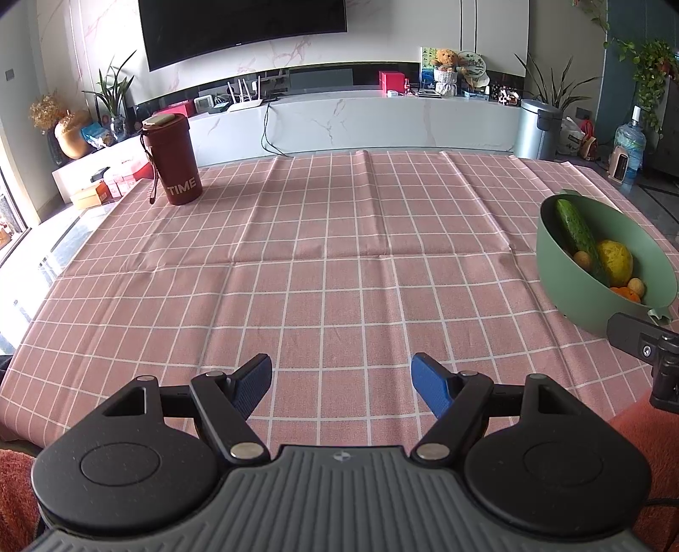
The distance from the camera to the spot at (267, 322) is 30.9 cm.
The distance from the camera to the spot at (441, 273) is 34.3 cm.
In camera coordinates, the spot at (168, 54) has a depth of 130.1 cm.
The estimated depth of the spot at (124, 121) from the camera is 156.1 cm.
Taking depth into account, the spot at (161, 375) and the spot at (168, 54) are 198.0 cm apart.
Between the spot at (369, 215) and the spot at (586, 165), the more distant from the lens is the spot at (586, 165).
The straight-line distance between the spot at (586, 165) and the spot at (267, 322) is 241.3 cm.
